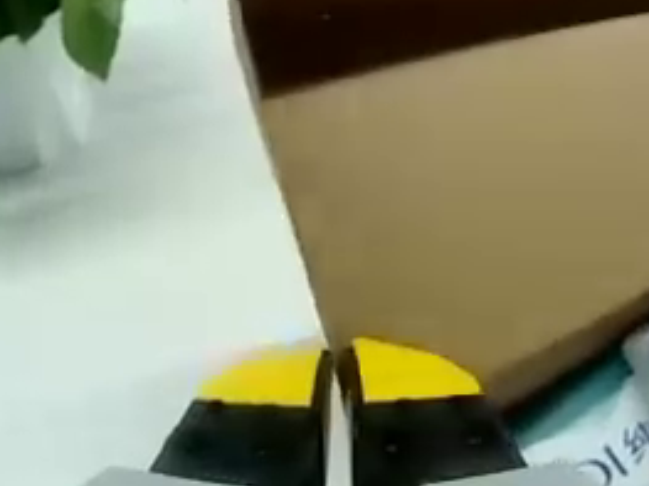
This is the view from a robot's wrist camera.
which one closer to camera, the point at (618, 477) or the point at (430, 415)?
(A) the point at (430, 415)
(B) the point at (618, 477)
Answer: A
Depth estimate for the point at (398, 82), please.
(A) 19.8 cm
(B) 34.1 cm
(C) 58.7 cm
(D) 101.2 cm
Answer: A
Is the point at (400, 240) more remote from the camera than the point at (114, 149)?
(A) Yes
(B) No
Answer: B
